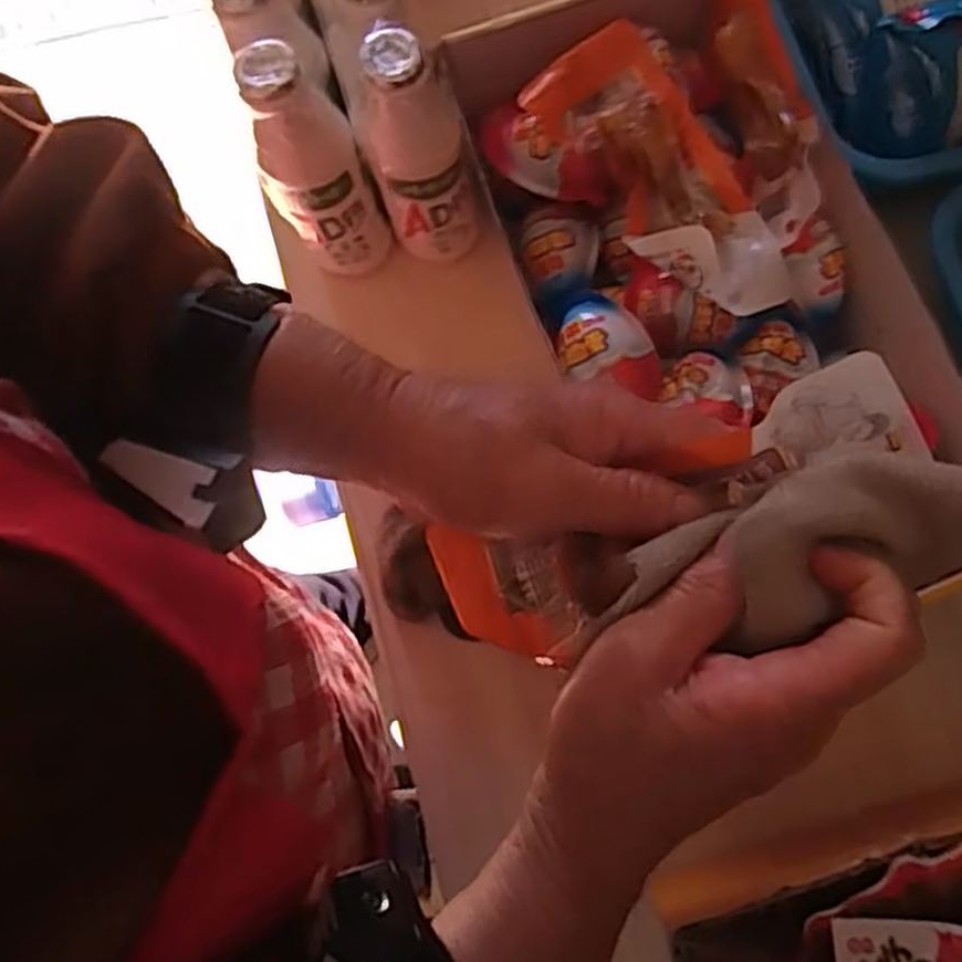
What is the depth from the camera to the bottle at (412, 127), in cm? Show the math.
Edges: (377, 25), (455, 259)
True span parallel to the image plane ≈ 13.0 cm
Span in pixels = sqrt((455 - 377)^2 + (259 - 25)^2) = 247 px
Focal length ≈ 880 px
Depth = focal length * true span / span in pixels = 880 * 13.0 / 247 = 46.3 cm
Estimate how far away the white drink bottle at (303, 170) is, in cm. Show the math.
Edges: (259, 40), (353, 275)
True span parallel to the image plane ≈ 13.3 cm
Span in pixels = sqrt((353 - 259)^2 + (275 - 40)^2) = 253 px
Depth = focal length * true span / span in pixels = 880 * 13.3 / 253 = 46.3 cm
